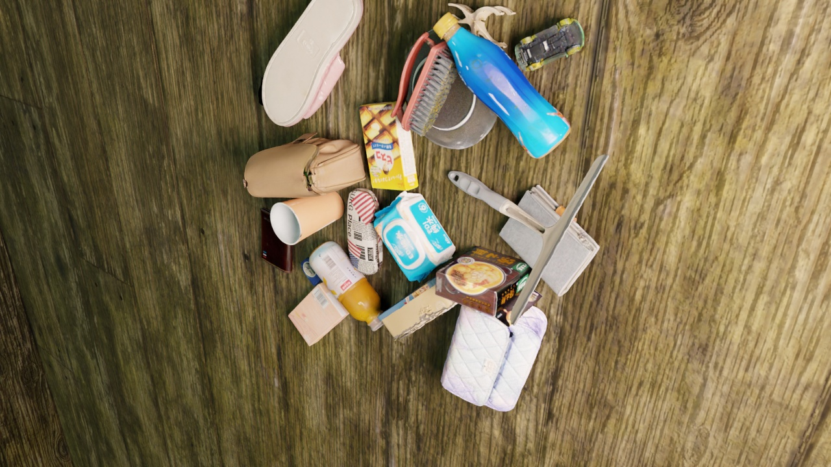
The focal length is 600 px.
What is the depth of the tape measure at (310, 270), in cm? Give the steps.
Edges: (302, 260), (317, 284)
Real span ≈ 5.7 cm
Span in the image = √((317 - 302)² + (284 - 260)²) = 28 px
Depth = focal length × real span / span in the image = 600 × 5.7 / 28 = 122.1 cm
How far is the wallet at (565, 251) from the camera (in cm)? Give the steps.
Edges: (518, 204), (584, 270)
Real span ≈ 13.3 cm
Span in the image = √((584 - 518)² + (270 - 204)²) = 93 px
Depth = focal length × real span / span in the image = 600 × 13.3 / 93 = 85.8 cm
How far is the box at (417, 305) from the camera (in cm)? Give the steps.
Edges: (393, 337), (448, 299)
Real span ≈ 11.3 cm
Span in the image = √((448 - 393)² + (337 - 299)²) = 67 px
Depth = focal length × real span / span in the image = 600 × 11.3 / 67 = 101.2 cm
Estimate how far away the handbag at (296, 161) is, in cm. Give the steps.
Edges: (242, 181), (363, 157)
Real span ≈ 21.2 cm
Span in the image = √((363 - 242)² + (181 - 157)²) = 123 px
Depth = focal length × real span / span in the image = 600 × 21.2 / 123 = 103.4 cm
